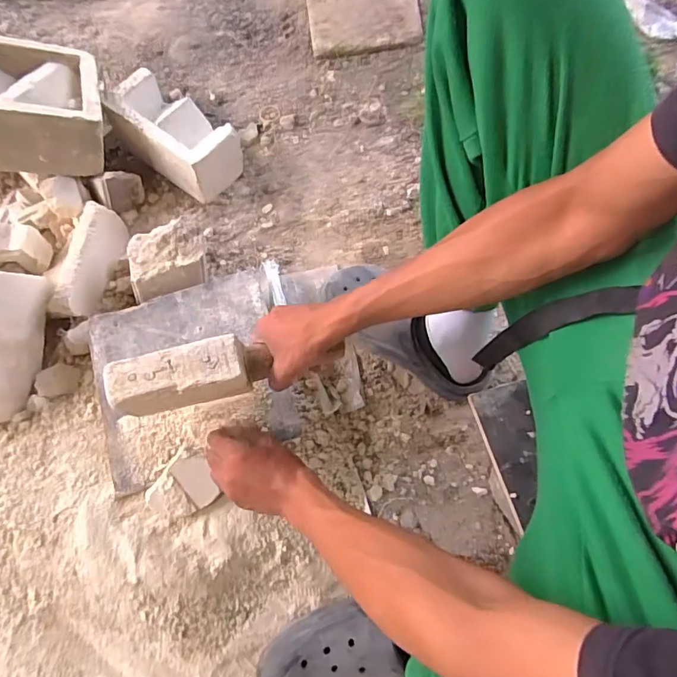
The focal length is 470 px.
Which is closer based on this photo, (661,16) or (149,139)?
(149,139)

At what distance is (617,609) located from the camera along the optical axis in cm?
27.9

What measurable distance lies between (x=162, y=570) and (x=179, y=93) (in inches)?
30.27

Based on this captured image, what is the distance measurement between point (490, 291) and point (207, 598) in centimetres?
46.1

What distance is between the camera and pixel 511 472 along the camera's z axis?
0.53 metres

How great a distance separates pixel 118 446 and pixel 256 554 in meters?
0.22

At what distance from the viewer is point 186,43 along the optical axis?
89.0 cm

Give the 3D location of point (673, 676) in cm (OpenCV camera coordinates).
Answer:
(13.4, 13.5, 19.0)

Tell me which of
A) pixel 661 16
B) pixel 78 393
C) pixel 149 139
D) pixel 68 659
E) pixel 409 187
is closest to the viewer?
pixel 68 659

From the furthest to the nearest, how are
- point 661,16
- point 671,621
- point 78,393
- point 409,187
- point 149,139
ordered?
point 661,16
point 409,187
point 149,139
point 78,393
point 671,621

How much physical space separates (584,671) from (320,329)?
1.082 feet

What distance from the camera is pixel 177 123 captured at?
74.9 centimetres

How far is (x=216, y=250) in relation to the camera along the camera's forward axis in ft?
2.52

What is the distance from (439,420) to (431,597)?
0.39 m

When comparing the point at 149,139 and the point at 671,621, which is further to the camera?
the point at 149,139

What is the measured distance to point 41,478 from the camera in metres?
0.60

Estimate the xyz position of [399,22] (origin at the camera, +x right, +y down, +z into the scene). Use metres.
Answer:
(0.110, -0.568, 0.857)

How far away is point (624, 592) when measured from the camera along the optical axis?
281 mm

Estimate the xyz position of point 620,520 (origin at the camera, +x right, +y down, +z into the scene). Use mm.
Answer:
(183, 118, 310)

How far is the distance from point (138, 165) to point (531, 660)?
84.1 centimetres

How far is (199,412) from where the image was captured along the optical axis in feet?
2.00

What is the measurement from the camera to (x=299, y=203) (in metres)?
0.80
